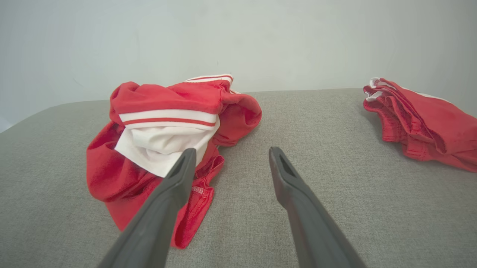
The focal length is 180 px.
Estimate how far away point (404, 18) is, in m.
0.428
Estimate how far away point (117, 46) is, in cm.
56.4
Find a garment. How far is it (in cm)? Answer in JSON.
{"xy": [192, 114], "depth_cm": 17.3}
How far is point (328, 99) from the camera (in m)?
0.361
